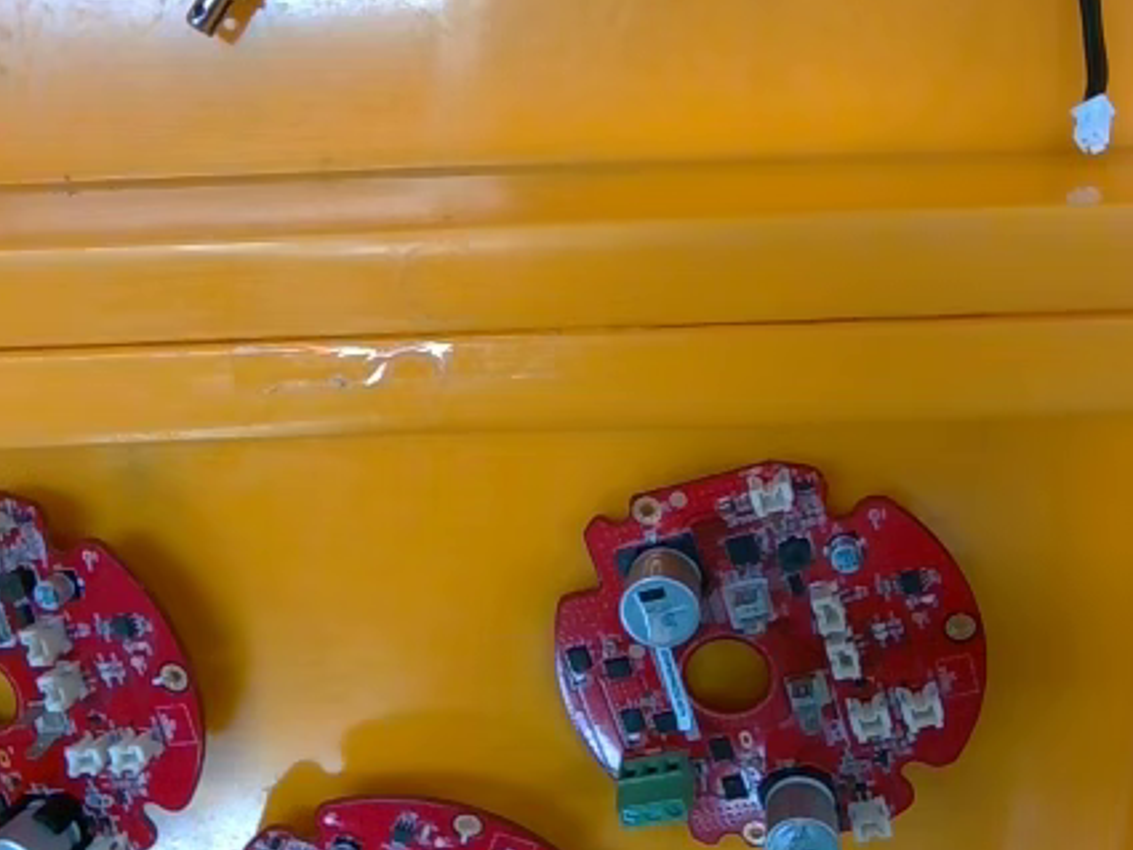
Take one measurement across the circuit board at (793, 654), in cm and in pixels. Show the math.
Real size: about 9.1 cm
Opposite edges: (558, 654), (985, 654)
Size in the image = 985 - 558 = 427 px
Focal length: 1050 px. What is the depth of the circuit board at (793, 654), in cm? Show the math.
Distance from the camera = focal length * real size / size in the image = 1050 * 9.1 / 427 = 22.4 cm
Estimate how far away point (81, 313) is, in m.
0.150
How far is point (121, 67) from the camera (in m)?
0.201
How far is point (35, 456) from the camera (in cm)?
22.3
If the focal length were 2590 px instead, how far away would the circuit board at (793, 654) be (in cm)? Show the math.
Distance from the camera = focal length * real size / size in the image = 2590 * 9.1 / 427 = 55.2 cm
